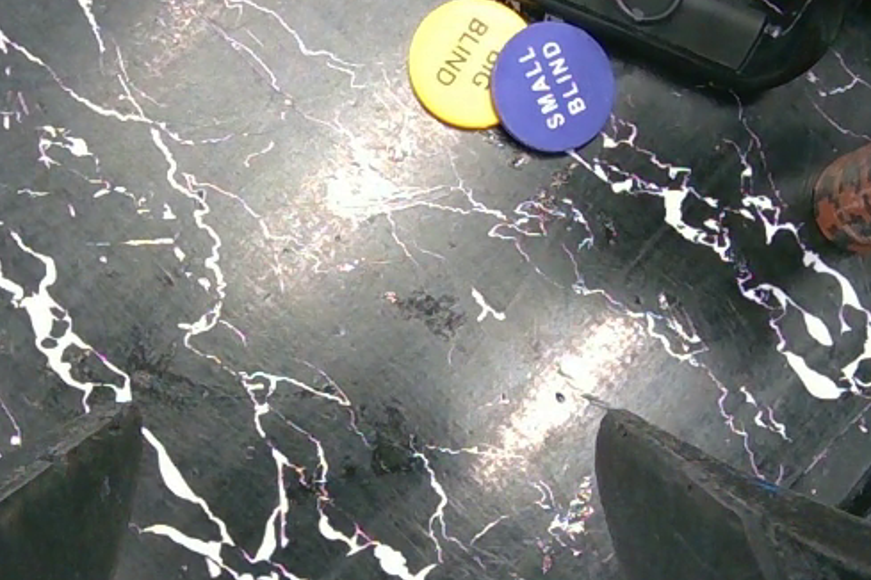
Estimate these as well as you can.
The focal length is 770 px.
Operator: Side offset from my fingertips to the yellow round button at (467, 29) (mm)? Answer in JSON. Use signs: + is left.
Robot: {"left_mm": -36}
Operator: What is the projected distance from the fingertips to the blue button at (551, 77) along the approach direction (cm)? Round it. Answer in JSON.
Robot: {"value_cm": 17}
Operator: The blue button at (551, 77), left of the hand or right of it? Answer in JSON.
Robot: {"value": "right"}
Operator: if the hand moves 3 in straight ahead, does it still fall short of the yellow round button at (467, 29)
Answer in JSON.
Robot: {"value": true}
